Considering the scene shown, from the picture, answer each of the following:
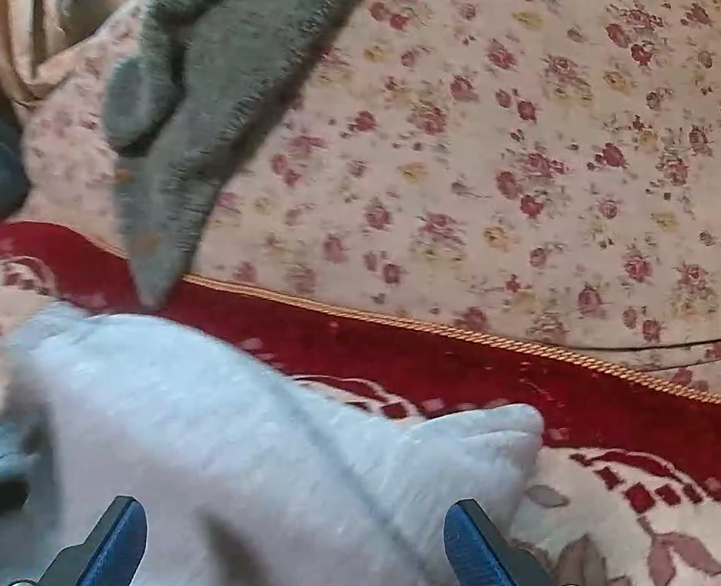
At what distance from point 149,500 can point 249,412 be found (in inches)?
1.88

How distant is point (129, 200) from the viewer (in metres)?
0.550

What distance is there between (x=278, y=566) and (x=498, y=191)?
37.3 centimetres

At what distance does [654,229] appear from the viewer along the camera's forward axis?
350mm

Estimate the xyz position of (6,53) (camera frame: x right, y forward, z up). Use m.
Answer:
(-0.721, 0.640, 0.589)

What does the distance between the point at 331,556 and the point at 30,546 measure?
0.442 ft

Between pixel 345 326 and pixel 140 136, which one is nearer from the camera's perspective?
pixel 345 326

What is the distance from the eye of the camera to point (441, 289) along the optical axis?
420mm

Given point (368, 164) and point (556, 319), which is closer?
point (556, 319)

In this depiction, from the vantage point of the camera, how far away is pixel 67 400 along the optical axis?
149 mm

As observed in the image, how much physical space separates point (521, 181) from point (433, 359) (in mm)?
190

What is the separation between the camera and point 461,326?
1.366 ft

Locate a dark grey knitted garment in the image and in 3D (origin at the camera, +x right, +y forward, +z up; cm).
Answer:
[227,65], at (-14.2, 46.3, 27.8)

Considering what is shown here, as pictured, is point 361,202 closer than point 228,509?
No

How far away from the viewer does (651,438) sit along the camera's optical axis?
1.025ft

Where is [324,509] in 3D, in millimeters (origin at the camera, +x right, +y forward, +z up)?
(-10, 127, -67)

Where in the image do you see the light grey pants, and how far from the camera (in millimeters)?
[242,535], 119 millimeters

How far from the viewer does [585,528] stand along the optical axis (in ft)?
0.763

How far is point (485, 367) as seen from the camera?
1.291ft
